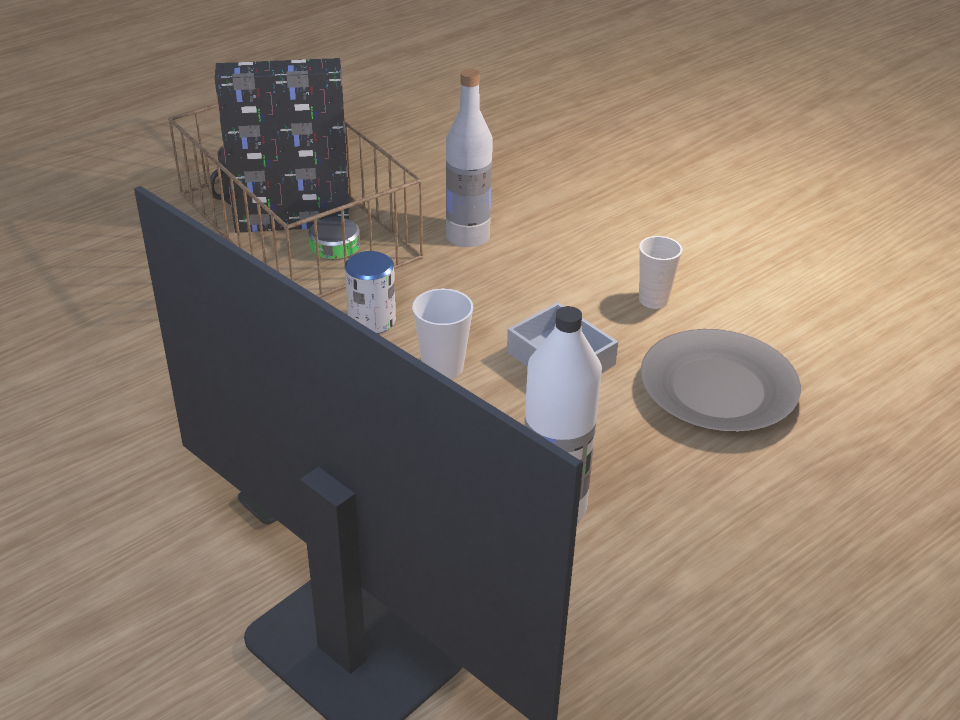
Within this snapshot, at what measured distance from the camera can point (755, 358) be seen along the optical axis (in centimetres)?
179.5

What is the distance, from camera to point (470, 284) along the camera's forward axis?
1948mm

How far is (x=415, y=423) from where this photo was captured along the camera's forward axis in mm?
1053

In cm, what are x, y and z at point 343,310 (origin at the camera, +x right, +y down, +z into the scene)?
(-21.5, -7.8, 188.8)

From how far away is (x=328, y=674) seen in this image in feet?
4.416

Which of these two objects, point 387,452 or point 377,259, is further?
point 377,259

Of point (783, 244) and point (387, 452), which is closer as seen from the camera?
point (387, 452)

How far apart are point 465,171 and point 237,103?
37.7 cm

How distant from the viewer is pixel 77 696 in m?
1.329

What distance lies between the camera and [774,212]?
213.5cm

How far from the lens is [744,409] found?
1.717 m

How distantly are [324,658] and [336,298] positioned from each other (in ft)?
2.310

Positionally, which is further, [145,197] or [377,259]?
[377,259]

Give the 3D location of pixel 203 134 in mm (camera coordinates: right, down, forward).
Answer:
(-534, -436, 2316)

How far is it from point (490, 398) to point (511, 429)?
2.544 feet

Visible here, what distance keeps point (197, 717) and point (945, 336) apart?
1247 millimetres

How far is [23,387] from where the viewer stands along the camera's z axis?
1.731 meters
